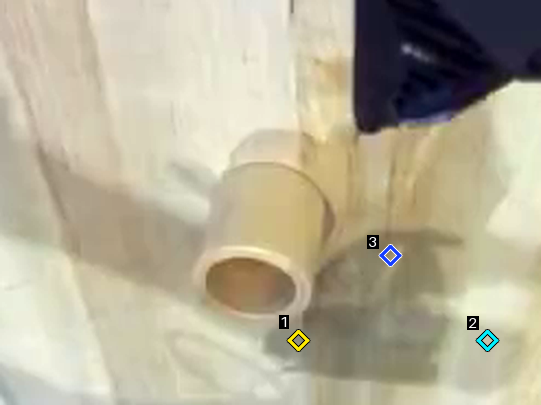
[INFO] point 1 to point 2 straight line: 4.6 inches
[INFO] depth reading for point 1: 20.0 inches
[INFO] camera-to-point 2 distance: 18.8 inches
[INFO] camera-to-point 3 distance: 17.2 inches
